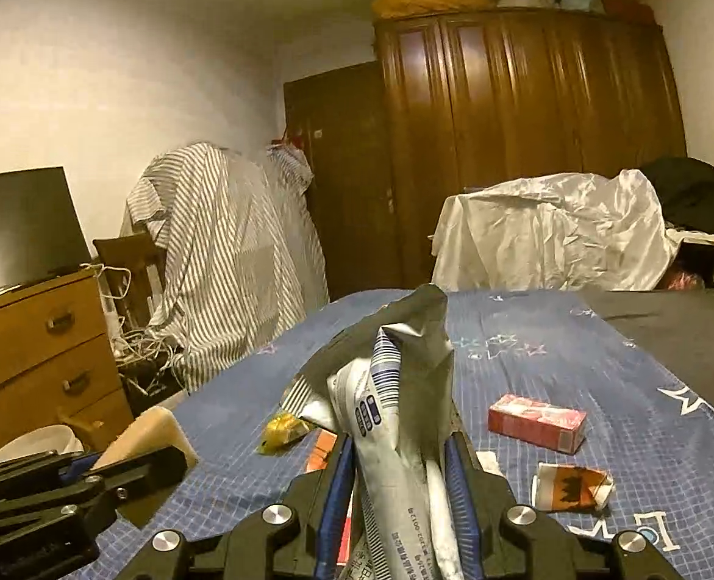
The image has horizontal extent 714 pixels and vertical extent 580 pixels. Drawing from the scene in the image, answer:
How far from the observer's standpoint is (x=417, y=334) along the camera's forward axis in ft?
0.394

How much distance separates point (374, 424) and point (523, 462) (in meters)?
0.365

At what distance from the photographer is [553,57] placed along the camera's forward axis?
1.736 m

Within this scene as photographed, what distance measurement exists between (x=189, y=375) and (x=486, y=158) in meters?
1.858

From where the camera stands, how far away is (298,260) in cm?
218.4

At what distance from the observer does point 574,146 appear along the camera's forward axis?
180.0 cm

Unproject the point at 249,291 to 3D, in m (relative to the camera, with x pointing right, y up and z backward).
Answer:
(-0.480, 0.002, -1.629)

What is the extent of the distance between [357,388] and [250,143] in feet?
9.010

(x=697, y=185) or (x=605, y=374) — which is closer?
(x=605, y=374)

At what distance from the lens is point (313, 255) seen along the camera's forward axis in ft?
8.084

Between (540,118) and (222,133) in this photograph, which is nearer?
(540,118)

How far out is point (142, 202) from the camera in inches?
60.44

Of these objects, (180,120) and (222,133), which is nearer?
(180,120)

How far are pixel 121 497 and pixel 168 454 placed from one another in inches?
1.26

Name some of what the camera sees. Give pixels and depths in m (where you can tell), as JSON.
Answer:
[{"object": "crumpled silver foil bag", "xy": [410, 482], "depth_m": 0.091}, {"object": "white bin", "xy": [36, 441]}, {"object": "wooden drawer chest", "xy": [35, 360]}]

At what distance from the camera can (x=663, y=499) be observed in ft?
0.795

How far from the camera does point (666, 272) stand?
1.169 meters

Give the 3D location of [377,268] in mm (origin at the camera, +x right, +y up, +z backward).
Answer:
(154, 166, -2825)
